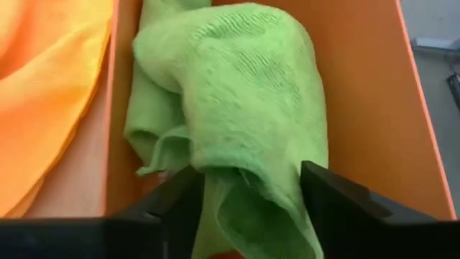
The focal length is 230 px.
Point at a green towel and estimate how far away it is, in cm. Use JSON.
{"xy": [227, 108], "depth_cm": 10.9}
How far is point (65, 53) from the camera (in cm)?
18.7
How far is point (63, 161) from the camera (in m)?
0.182
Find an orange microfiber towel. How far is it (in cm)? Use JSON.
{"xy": [54, 32], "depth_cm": 19.6}
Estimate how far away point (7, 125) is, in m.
0.167
